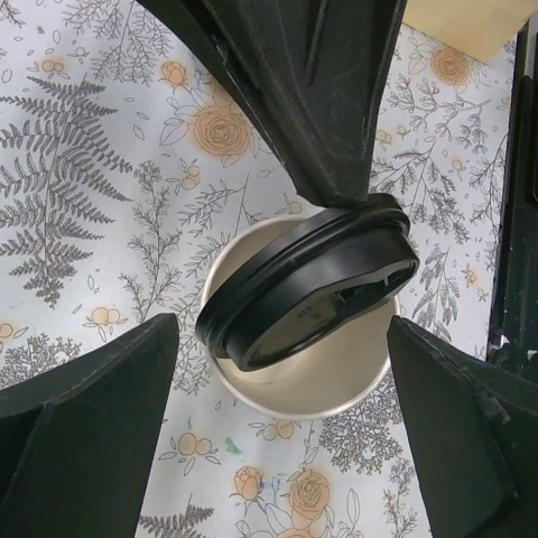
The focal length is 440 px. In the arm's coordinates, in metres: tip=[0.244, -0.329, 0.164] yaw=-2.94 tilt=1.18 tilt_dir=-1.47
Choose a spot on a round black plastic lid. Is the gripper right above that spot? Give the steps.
Round black plastic lid: pixel (342, 263)
Going straight down, the gripper lands at: (283, 326)
Offset right in the picture ≈ 0.011 m
Offset up in the picture ≈ 0.014 m
Picture right, in the arm's axes = (cos(yaw), sin(yaw)) = (cos(-2.94), sin(-2.94)) = (-0.980, -0.200)
Picture up, in the arm's axes = (-sin(yaw), cos(yaw)) = (0.200, -0.980)
Move = offset right × picture right + offset up × picture up = 0.011 × (-0.980, -0.200) + 0.014 × (0.200, -0.980) = (-0.008, -0.016) m
Target = tip + move = (0.244, -0.329) + (-0.008, -0.016) = (0.236, -0.345) m
Distance to move = √((-0.008)² + (-0.016)²) = 0.018 m
Lined up (within 0.02 m)? 0.018 < 0.02, so yes
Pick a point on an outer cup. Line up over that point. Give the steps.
Outer cup: pixel (326, 378)
Going straight down, the gripper lands at: (283, 326)
Offset right in the picture ≈ 0.034 m
Offset up in the picture ≈ -0.014 m
Picture right, in the arm's axes = (cos(yaw), sin(yaw)) = (cos(-2.94), sin(-2.94)) = (-0.980, -0.200)
Picture up, in the arm's axes = (-sin(yaw), cos(yaw)) = (0.200, -0.980)
Move = offset right × picture right + offset up × picture up = 0.034 × (-0.980, -0.200) + (-0.014) × (0.200, -0.980) = (-0.036, 0.007) m
Target = tip + move = (0.244, -0.329) + (-0.036, 0.007) = (0.208, -0.322) m
Distance to move = √((-0.036)² + 0.007²) = 0.037 m
Lined up before moving (within 0.02 m)? 0.037 ≥ 0.02, so no
